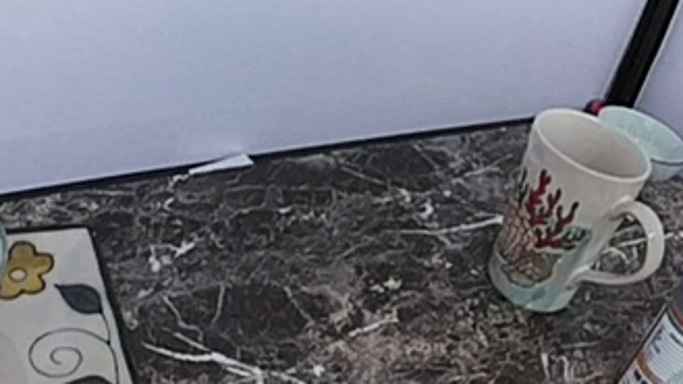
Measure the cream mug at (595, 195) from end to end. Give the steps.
Real size ≈ 14.4 cm
Endpoints: (560, 308), (616, 132)
Size in pixels = √((616 − 560)² + (308 − 132)²) = 185 px
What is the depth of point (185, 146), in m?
0.616
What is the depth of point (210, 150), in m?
0.631
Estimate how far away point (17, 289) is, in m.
0.429
